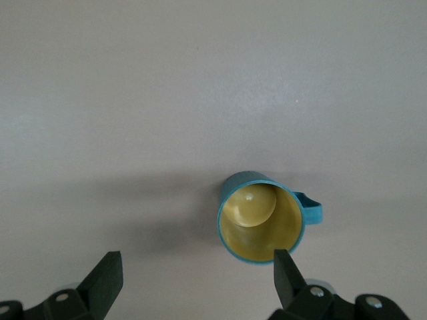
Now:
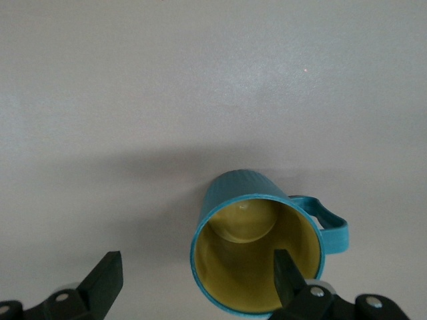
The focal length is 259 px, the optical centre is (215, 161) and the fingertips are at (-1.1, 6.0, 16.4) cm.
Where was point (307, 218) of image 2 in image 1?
[296, 201]
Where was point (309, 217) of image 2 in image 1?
[297, 200]
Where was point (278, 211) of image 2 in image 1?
[276, 197]
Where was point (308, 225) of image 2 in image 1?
[296, 207]
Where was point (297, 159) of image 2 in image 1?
[290, 164]
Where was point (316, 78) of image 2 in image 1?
[304, 107]
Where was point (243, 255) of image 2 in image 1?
[249, 232]
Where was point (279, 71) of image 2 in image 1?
[278, 101]
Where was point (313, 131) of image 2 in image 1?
[302, 144]
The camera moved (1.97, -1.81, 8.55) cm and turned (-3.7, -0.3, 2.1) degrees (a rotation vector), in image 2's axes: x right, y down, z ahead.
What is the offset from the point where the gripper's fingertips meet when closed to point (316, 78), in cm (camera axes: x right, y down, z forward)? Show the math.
Same point in image 1: (304, 107)
Lens distortion: small
Corrected for the turn = (304, 107) rotated by (3.7, 0.3, -2.1) degrees = (305, 86)
Shift in x = 305 - 316 = -11 px
Pixels from centre = 305 - 215 = 90 px
Depth = (focal length · move right - pixels from centre · move ahead) / shift = (259 · 1.97 - 90 · 8.55) / (-11) = (510.23 - 769.5) / (-11) = -259.27 / (-11) = 23.6 cm
Right of the camera = (x - centre x) · depth / focal length = (316 - 215) · 23.6 / 259 = 9.2 cm
Down from the camera = (y - centre y) · depth / focal length = (78 - 161) · 23.6 / 259 = -7.6 cm
Offset = (right, down, depth) - fingertips = (9.2, -7.6, 23.6) - (-1.1, 6.0, 16.4) = (10.3, -13.6, 7.2) cm
Is that point where the fingertips would close? no
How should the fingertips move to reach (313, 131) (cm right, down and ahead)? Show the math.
Same point in image 1: (302, 144)
Lens distortion: small
Corrected for the turn = (302, 144) rotated by (3.7, 0.3, -2.1) degrees = (303, 124)
Shift in x = 303 - 313 = -10 px
Pixels from centre = 303 - 215 = 88 px
Depth = (focal length · move right - pixels from centre · move ahead) / shift = (259 · 1.97 - 88 · 8.55) / (-10) = (510.23 - 752.4) / (-10) = -242.17 / (-10) = 24.2 cm
Right of the camera = (x - centre x) · depth / focal length = (313 - 215) · 24.2 / 259 = 9.2 cm
Down from the camera = (y - centre y) · depth / focal length = (131 - 161) · 24.2 / 259 = -2.8 cm
Offset = (right, down, depth) - fingertips = (9.2, -2.8, 24.2) - (-1.1, 6.0, 16.4) = (10.3, -8.8, 7.8) cm
Is that point where the fingertips would close? no
